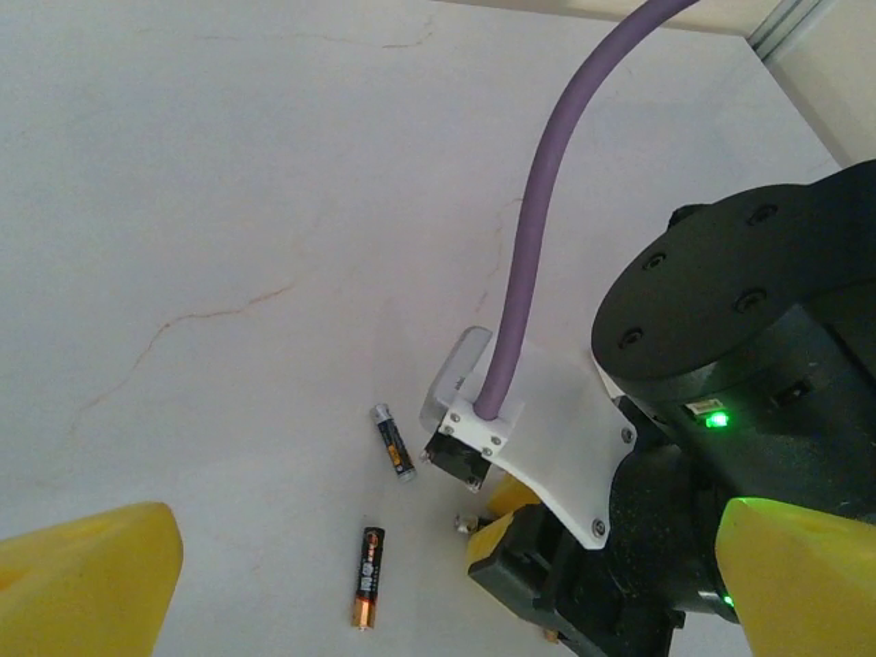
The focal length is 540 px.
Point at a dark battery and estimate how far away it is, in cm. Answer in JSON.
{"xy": [397, 451], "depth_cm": 27.8}
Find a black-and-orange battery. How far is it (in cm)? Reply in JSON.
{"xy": [372, 539], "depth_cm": 25.3}
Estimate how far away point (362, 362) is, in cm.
30.3
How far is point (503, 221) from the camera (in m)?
0.39
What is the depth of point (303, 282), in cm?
31.4
